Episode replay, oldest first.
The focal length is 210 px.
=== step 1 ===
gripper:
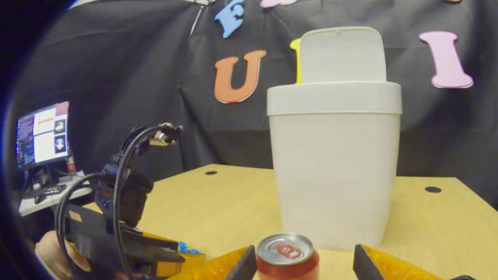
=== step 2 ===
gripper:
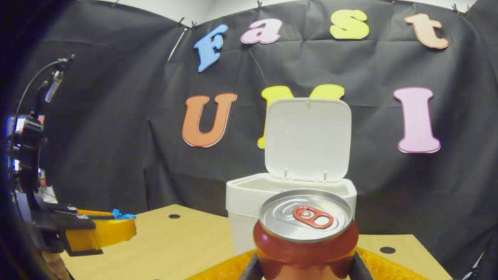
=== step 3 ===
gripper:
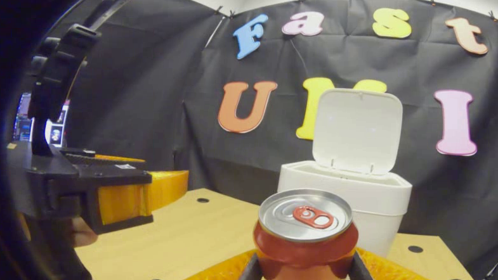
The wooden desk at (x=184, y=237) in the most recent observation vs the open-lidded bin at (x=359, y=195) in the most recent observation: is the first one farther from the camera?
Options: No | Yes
Yes
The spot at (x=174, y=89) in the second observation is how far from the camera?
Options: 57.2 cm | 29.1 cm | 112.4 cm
112.4 cm
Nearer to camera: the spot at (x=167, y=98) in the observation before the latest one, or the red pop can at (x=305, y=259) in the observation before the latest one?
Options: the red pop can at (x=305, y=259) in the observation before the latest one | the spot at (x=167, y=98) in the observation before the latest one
the red pop can at (x=305, y=259) in the observation before the latest one
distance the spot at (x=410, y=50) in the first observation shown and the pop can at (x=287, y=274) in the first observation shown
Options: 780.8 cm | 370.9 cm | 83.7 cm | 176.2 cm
83.7 cm
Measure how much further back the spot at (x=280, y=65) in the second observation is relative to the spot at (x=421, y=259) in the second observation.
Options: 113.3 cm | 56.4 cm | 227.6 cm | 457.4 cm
56.4 cm
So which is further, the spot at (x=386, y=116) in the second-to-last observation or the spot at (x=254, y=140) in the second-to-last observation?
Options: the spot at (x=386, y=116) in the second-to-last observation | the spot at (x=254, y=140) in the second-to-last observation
the spot at (x=254, y=140) in the second-to-last observation
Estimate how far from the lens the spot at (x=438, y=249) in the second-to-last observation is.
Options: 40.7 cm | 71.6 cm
40.7 cm
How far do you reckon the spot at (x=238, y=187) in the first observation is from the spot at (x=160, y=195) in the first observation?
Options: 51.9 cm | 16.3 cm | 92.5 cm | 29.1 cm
29.1 cm
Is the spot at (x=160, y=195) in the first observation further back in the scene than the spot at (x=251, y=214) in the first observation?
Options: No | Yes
Yes
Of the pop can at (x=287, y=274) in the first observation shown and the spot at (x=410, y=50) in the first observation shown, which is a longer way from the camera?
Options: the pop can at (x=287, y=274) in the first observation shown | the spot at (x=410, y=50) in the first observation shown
the spot at (x=410, y=50) in the first observation shown
